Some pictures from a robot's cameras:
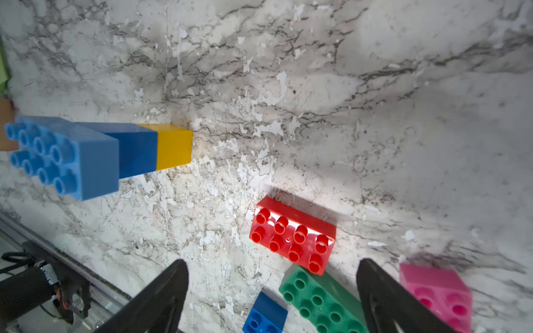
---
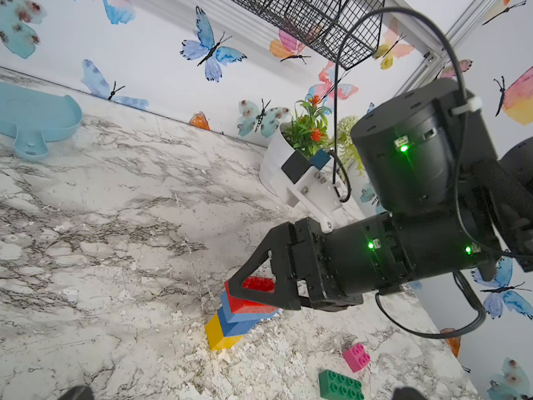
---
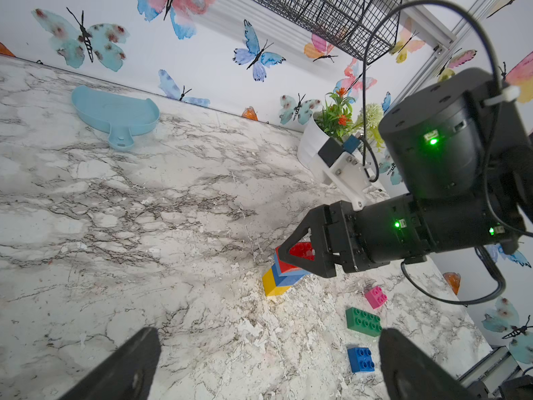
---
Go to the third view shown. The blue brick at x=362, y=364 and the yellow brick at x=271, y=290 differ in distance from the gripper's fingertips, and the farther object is the blue brick.
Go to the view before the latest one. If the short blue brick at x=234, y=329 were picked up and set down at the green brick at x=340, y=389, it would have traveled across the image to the right.
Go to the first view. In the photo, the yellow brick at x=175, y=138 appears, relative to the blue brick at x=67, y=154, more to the right.
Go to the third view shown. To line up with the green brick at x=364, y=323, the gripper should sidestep right.
